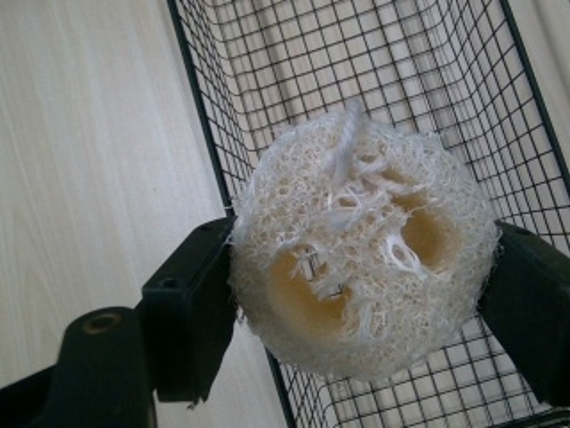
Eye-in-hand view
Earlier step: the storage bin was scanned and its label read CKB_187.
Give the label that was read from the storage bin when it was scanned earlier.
CKB_187
Find the difference in distance from the camera, the surface at (423, 116) versus the surface at (421, 273).
approx. 163 millimetres
Give me the depth of the loofah sponge @ (358, 275).
approx. 79 millimetres
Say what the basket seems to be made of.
Dark metal wire
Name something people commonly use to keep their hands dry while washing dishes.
Rubber gloves
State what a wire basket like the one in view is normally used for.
Holding and storing items
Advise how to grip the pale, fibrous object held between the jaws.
Gently but firmly, without crushing it
What's the range from the camera to the surface at (275, 289)?
approx. 83 millimetres
